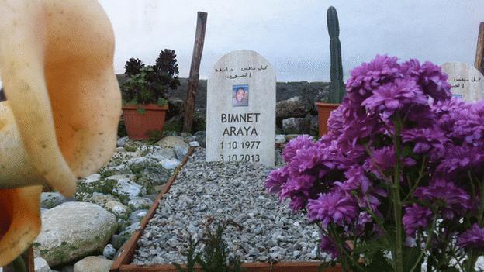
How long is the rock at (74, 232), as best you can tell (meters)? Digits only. 0.35
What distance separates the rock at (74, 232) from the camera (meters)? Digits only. 3.36
